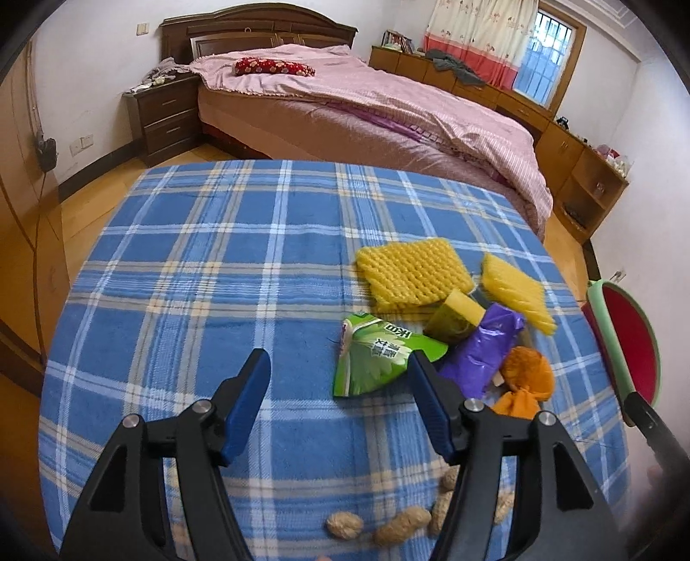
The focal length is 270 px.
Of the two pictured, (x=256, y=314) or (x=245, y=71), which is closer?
(x=256, y=314)

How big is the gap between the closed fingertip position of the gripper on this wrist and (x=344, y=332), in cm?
2.8

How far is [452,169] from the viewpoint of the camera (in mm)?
712

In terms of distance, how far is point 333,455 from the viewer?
0.12m

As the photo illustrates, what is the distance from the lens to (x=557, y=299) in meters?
0.24

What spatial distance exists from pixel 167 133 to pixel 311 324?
5.571 ft

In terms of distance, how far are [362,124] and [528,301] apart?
0.85m

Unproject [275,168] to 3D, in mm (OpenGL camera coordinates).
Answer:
(-79, 138, -288)

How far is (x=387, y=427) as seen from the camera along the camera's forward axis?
13.8cm

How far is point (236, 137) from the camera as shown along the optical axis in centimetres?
116.5

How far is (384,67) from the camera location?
2.45 m

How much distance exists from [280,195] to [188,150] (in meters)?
1.63

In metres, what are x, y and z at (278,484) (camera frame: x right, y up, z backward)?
(-0.033, -0.106, -0.108)

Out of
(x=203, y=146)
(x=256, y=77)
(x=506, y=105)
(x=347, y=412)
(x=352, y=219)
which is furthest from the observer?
(x=506, y=105)

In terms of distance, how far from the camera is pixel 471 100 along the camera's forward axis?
2.14 meters

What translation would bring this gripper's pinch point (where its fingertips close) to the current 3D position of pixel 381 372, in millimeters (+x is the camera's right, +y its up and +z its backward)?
(21, -11, -2)

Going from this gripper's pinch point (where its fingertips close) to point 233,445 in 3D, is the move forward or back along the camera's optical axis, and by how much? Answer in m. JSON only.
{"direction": "back", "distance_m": 0.065}

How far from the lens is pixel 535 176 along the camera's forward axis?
608mm

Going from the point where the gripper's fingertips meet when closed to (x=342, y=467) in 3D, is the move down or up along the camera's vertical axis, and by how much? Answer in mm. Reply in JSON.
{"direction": "down", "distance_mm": 65}

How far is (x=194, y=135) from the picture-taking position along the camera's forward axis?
1307 millimetres

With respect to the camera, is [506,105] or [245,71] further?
[506,105]

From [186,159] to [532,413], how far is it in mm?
1788

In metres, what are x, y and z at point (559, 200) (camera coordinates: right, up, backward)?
(2.169, 0.843, -1.871)

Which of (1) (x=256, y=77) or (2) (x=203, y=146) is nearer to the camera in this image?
(1) (x=256, y=77)

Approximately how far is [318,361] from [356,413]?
0.04m

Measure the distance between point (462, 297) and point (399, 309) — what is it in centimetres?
4.7

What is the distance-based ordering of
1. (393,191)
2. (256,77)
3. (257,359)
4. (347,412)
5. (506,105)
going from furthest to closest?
(506,105) > (256,77) > (393,191) > (347,412) > (257,359)
